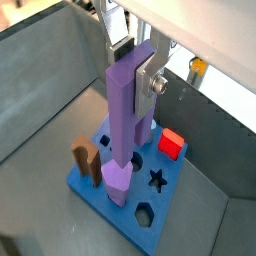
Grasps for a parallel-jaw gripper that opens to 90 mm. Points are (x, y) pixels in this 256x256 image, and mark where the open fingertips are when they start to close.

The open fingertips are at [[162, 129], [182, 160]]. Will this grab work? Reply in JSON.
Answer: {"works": true}

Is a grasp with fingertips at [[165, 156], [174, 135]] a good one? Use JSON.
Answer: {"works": true}

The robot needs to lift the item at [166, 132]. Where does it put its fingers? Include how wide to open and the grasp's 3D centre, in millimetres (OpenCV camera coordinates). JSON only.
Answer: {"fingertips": [[155, 136], [181, 158]], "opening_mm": 75, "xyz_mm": [109, 37, 391]}

